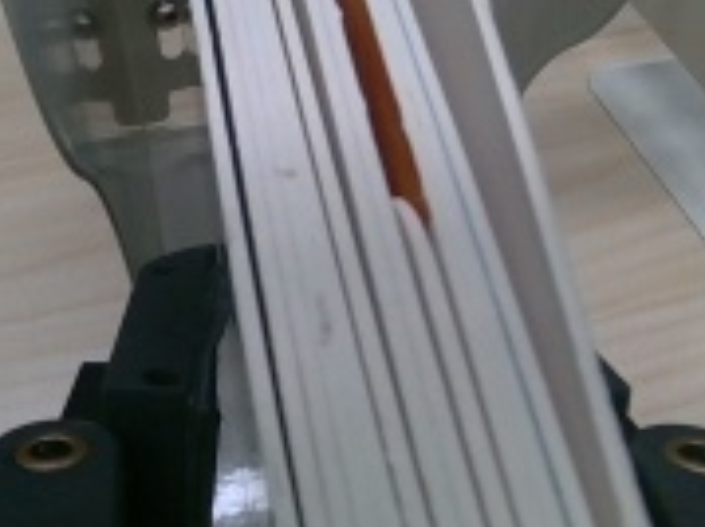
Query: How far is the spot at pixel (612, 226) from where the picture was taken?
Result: That's 9.2 in.
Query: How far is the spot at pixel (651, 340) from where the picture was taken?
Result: That's 8.3 in.
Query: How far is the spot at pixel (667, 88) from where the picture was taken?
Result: That's 10.7 in.
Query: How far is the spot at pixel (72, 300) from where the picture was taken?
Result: That's 8.1 in.
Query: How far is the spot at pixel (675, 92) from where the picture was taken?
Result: That's 10.7 in.
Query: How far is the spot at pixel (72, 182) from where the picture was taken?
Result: That's 9.1 in.
